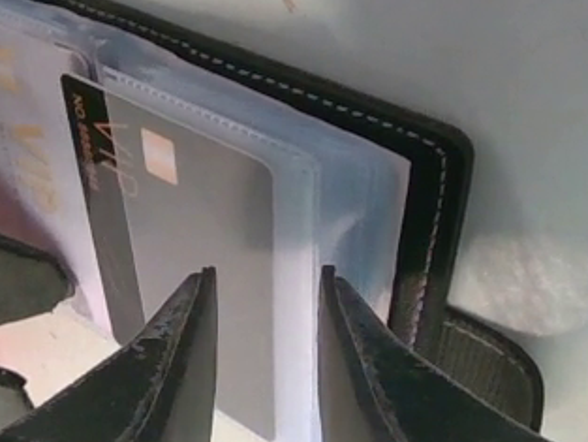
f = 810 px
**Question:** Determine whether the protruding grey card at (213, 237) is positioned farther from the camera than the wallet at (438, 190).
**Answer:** Yes.

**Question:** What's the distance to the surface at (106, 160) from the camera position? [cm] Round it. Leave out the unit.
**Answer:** 18

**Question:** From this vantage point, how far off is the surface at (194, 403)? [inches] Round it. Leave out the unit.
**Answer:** 4

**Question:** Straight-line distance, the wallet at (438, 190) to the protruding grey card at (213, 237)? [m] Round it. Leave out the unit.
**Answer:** 0.05

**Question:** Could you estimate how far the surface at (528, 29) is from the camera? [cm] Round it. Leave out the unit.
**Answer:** 12

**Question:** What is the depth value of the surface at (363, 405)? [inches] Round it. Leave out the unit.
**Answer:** 3

